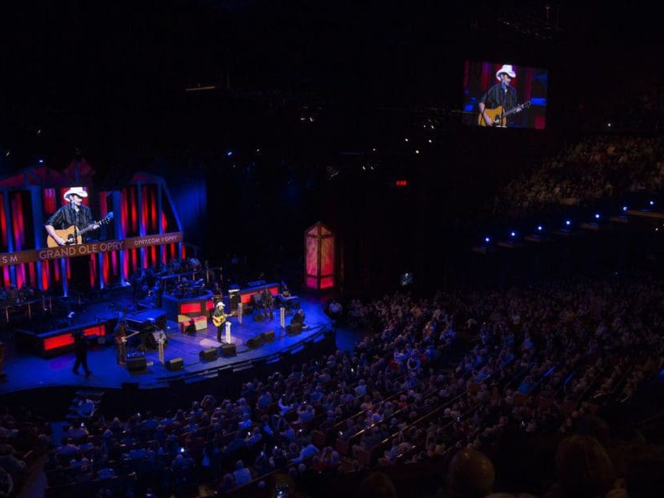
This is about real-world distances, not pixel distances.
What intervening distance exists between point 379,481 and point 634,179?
23362 mm

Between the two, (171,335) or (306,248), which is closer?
(171,335)

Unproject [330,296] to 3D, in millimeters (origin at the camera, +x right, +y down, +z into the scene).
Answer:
(-54, 1847, 23667)

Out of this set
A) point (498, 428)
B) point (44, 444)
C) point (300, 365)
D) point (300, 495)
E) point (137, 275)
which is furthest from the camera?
point (137, 275)

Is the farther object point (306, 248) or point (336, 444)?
point (306, 248)

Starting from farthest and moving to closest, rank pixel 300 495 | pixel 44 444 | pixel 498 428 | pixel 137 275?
pixel 137 275
pixel 44 444
pixel 498 428
pixel 300 495

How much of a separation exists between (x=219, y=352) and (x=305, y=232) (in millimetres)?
8063

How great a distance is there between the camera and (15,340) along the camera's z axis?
56.8 feet

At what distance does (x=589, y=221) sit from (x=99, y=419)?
18.4 meters

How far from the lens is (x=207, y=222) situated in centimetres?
2504

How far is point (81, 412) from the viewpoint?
13.8 metres

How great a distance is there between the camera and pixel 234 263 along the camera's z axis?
82.2ft

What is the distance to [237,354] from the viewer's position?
56.1 feet

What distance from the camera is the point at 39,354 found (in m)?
16.6

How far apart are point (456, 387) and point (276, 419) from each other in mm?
3868

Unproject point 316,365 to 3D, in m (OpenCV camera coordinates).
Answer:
(-0.38, 2.92, 15.27)

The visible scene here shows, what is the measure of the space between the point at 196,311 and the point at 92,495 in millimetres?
9423

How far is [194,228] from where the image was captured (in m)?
25.1

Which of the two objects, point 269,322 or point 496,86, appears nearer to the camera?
point 269,322

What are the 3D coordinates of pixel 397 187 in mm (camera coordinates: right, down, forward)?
(2551, -2370, 23456)

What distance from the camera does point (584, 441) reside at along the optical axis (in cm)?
200

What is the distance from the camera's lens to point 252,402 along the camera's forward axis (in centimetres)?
1392

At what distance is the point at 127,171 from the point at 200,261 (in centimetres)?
565
